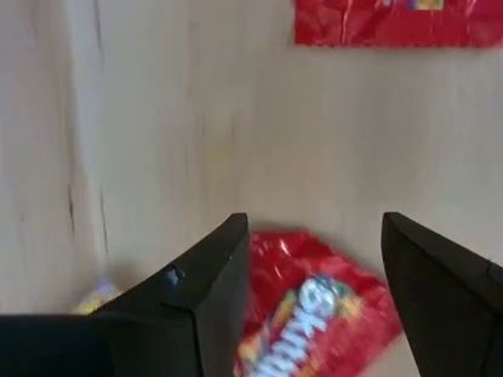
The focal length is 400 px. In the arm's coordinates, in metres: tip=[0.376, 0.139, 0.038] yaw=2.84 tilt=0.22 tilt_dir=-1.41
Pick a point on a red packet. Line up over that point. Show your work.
Red packet: at (315, 308)
Going straight down, the gripper lands at: (327, 200)
Gap right in the image: about -0.003 m
Gap up in the image: about -0.039 m
Image right, in the arm's axes = (cos(yaw), sin(yaw)) = (cos(2.84), sin(2.84)) = (-0.955, 0.297)
Image up, in the arm's axes = (-sin(yaw), cos(yaw)) = (-0.297, -0.955)
Move = gap right * image right + gap up * image up = -0.003 * (-0.955, 0.297) + (-0.039) * (-0.297, -0.955) = (0.014, 0.036) m
New position = tip + move = (0.376, 0.139) + (0.014, 0.036) = (0.390, 0.175) m
Length of the move = sqrt(0.014^2 + 0.036^2) = 0.039 m
Lined up to begin with (within 0.02 m)? 0.039 >= 0.02, so no
